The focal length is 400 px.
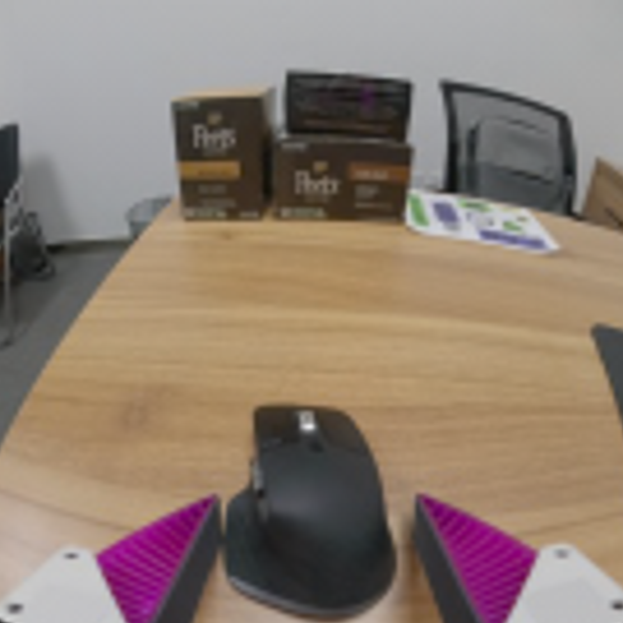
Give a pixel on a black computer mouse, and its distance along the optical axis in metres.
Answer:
[306, 514], 0.152 metres

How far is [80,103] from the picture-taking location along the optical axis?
4.685 feet

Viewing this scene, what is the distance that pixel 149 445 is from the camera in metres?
0.22

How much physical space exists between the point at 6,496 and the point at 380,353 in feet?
0.91

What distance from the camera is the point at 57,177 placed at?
1643 millimetres

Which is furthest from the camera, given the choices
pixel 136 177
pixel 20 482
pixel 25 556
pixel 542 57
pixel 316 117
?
pixel 136 177

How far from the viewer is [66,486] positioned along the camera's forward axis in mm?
190

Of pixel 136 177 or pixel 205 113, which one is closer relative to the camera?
pixel 205 113

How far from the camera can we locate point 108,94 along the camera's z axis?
1415 mm

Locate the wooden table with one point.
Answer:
[357, 348]

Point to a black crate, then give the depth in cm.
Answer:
(348, 108), 38.5 cm

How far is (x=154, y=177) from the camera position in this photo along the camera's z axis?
5.466 ft

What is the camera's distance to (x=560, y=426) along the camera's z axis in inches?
9.16

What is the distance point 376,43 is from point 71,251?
5.870ft

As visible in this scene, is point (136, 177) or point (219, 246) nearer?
point (219, 246)

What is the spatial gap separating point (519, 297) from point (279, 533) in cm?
31.2

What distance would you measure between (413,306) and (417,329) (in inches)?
1.13

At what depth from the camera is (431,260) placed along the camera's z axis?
0.39 m

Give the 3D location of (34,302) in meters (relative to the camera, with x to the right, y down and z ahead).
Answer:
(-1.295, -0.080, 1.567)

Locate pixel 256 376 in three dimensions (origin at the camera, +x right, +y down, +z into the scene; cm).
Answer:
(-3.7, 4.3, 26.6)
